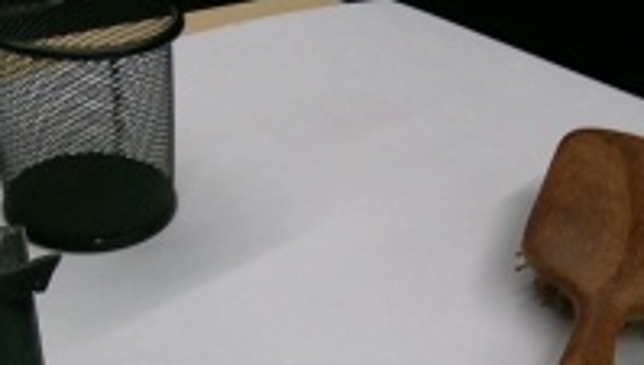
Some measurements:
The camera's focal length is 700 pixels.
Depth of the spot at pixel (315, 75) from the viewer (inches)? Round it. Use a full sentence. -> Measured from the camera, the spot at pixel (315, 75) is 21 in away.
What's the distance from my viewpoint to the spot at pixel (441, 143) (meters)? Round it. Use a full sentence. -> Relative to the camera, the spot at pixel (441, 143) sits at a depth of 0.46 m.
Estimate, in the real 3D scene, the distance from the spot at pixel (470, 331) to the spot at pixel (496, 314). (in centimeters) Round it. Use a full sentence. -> A string stretched from the spot at pixel (470, 331) to the spot at pixel (496, 314) would measure 2 cm.
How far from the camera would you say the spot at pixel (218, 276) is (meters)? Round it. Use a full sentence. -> From where the picture was taken, the spot at pixel (218, 276) is about 0.32 m away.
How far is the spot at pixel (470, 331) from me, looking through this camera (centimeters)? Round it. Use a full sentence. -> The camera sees the spot at pixel (470, 331) at a depth of 31 cm.
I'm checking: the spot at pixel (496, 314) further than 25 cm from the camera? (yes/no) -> Yes.
